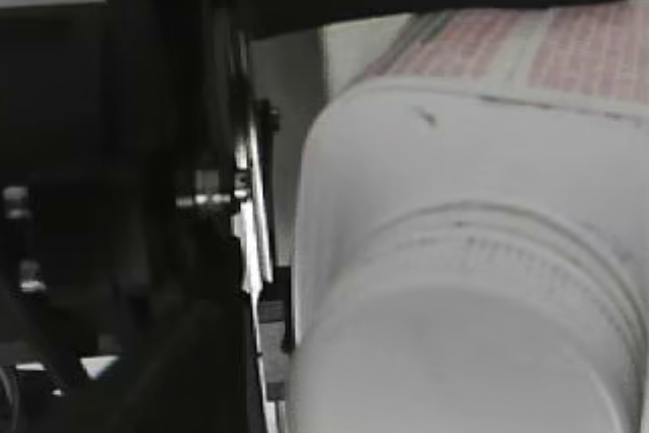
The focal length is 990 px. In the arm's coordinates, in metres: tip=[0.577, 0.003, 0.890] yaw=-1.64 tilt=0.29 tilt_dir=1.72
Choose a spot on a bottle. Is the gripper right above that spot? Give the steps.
Bottle: at (512, 221)
Where the gripper would land: (455, 374)
Error right in the image ≈ 0.006 m
Error up in the image ≈ 0.020 m
Image right, in the arm's axes = (cos(yaw), sin(yaw)) = (cos(-1.64), sin(-1.64)) = (-0.069, -0.998)
Image up, in the arm's axes = (-sin(yaw), cos(yaw)) = (0.998, -0.069)
Move = error right × image right + error up × image up = 0.006 × (-0.069, -0.998) + 0.020 × (0.998, -0.069) = (0.020, -0.007) m
Target = tip + move = (0.577, 0.003) + (0.020, -0.007) = (0.597, -0.004) m
Length of the move = √(0.020² + (-0.007)²) = 0.021 m
Lined up (within 0.02 m)? 0.021 ≥ 0.02, so no
